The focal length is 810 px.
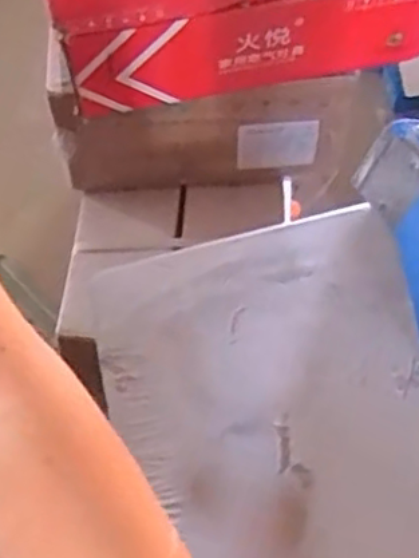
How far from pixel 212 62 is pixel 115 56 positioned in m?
0.110

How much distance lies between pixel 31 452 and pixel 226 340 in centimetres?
24.0

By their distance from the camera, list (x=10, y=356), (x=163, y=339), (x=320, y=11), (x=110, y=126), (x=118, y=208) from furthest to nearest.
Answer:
(x=118, y=208)
(x=110, y=126)
(x=320, y=11)
(x=163, y=339)
(x=10, y=356)

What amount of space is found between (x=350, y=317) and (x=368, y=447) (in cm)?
7.4

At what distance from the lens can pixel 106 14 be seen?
753mm

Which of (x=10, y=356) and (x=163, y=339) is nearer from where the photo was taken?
(x=10, y=356)

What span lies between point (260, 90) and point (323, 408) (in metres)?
0.521

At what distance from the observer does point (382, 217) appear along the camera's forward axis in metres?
0.521

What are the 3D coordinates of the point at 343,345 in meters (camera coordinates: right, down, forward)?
(0.078, 0.037, 0.495)

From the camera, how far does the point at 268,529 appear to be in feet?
1.494

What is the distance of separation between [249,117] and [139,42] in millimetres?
202

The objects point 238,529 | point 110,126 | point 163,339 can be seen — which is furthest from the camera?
point 110,126

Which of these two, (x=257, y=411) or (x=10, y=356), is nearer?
(x=10, y=356)

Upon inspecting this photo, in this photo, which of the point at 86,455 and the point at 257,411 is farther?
the point at 257,411

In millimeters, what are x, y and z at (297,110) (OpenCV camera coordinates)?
(107, -204, 964)

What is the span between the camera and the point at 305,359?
1.622 feet

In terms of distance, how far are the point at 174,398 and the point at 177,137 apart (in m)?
0.551

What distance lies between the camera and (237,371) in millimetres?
494

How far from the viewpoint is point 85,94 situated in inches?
34.02

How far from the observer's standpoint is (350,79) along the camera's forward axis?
938 millimetres

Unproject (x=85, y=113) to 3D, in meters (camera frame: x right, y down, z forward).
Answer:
(-0.141, -0.187, 0.889)

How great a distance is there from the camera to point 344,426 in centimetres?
47.6

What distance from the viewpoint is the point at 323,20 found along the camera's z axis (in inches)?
33.10
